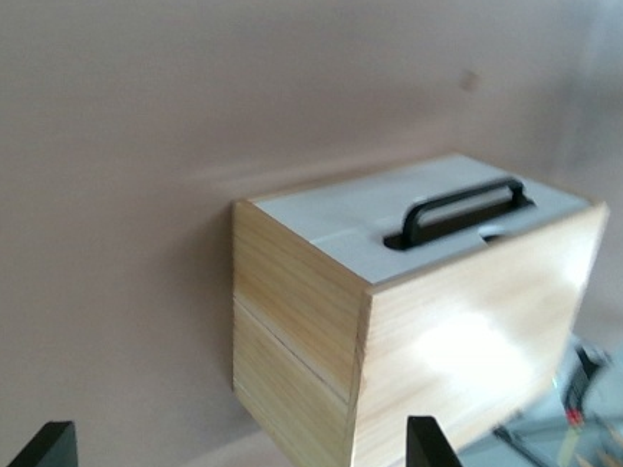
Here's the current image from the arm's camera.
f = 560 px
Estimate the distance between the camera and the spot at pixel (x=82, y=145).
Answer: 44.1cm
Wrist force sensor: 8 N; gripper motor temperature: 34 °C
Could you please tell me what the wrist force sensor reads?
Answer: The wrist force sensor reads 8 N.
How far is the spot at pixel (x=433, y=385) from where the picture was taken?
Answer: 52.2cm
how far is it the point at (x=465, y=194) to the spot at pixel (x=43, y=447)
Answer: 46.2cm
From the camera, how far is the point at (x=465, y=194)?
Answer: 53.3cm
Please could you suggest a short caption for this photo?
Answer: Wooden box with a black handle
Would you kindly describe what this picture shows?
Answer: A light wooden box with a pale top panel and a black handle sits against a plain pinkish-beige background, with dark gripper fingertips at the bottom edge and some blurry items at the lower right.
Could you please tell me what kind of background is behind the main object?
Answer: A plain, pale pinkish-beige surface
